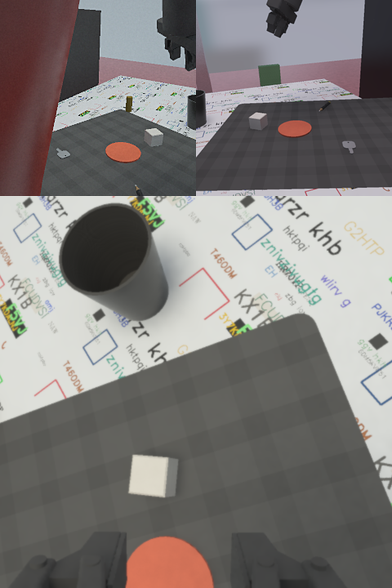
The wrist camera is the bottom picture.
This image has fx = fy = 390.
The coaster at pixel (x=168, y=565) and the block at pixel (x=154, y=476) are 87 mm apart.
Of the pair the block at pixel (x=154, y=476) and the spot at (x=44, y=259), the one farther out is the spot at (x=44, y=259).
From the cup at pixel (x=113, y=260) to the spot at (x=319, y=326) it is 224 mm.
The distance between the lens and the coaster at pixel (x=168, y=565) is 360 mm.
